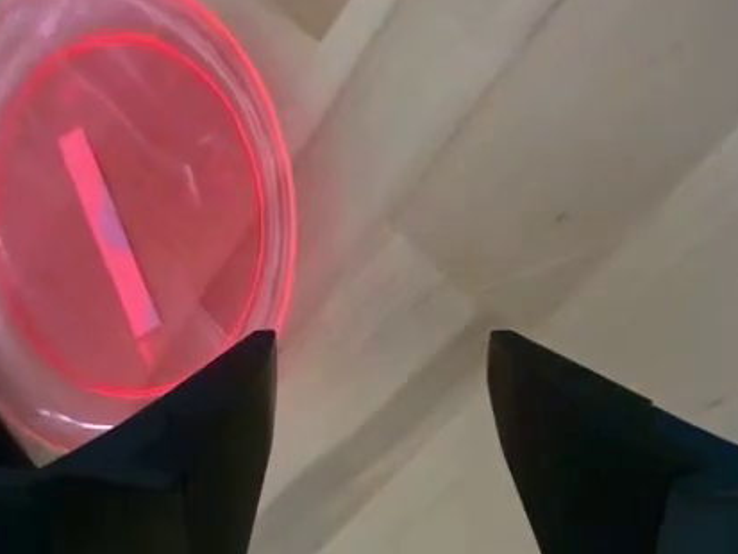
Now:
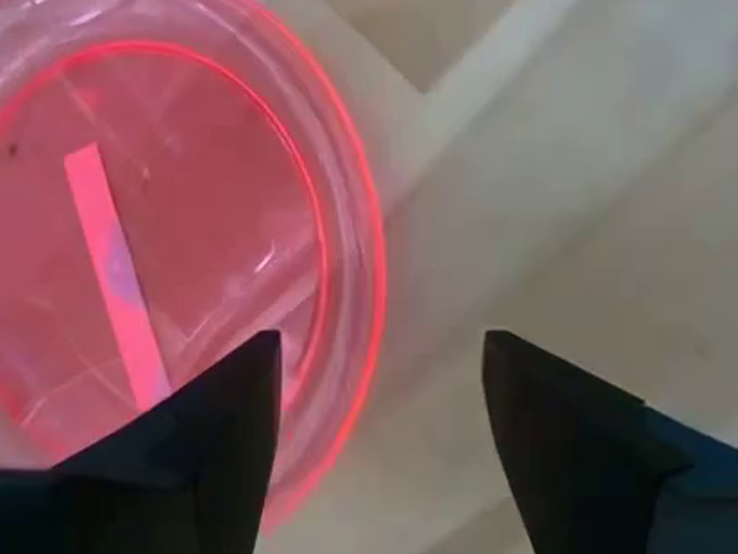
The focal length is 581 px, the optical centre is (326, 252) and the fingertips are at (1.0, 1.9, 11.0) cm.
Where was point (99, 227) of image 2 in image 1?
[93, 199]
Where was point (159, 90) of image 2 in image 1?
[121, 76]
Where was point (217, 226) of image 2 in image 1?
[177, 184]
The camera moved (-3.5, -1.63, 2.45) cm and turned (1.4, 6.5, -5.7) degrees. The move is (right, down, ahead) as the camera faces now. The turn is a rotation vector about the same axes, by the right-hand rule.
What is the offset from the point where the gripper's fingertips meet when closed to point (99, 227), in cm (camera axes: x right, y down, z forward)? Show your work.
Same point in image 1: (93, 199)
Lens distortion: small
With the camera's turn undone = (93, 199) rotated by (-1.4, -6.5, 5.7) degrees = (20, 183)
Parallax in x = 20 - 99 = -79 px
Pixels from centre = 20 - 326 = -306 px
Depth = (focal length × move right - pixels from centre × move ahead) / parallax = (581 × (-3.5) - (-306) × 2.45) / (-79) = (-2033.5 - (-749.7)) / (-79) = -1283.8 / (-79) = 16.3 cm
Right of the camera = (x - centre x) × depth / focal length = (99 - 326) × 16.3 / 581 = -6.4 cm
Down from the camera = (y - centre y) × depth / focal length = (227 - 252) × 16.3 / 581 = -0.7 cm
Offset = (right, down, depth) - fingertips = (-6.4, -0.7, 16.3) - (1.0, 1.9, 11.0) = (-7.4, -2.6, 5.3) cm
Between the fingers? no
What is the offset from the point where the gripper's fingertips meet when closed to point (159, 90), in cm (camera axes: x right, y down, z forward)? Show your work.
Same point in image 1: (121, 76)
Lens distortion: small
With the camera's turn undone = (121, 76) rotated by (-1.4, -6.5, 5.7) degrees = (64, 60)
Parallax in x = 64 - 159 = -95 px
Pixels from centre = 64 - 326 = -262 px
Depth = (focal length × move right - pixels from centre × move ahead) / parallax = (581 × (-3.5) - (-262) × 2.45) / (-95) = (-2033.5 - (-641.9)) / (-95) = -1391.6 / (-95) = 14.6 cm
Right of the camera = (x - centre x) × depth / focal length = (159 - 326) × 14.6 / 581 = -4.2 cm
Down from the camera = (y - centre y) × depth / focal length = (90 - 252) × 14.6 / 581 = -4.1 cm
Offset = (right, down, depth) - fingertips = (-4.2, -4.1, 14.6) - (1.0, 1.9, 11.0) = (-5.2, -6.0, 3.6) cm
Between the fingers? no
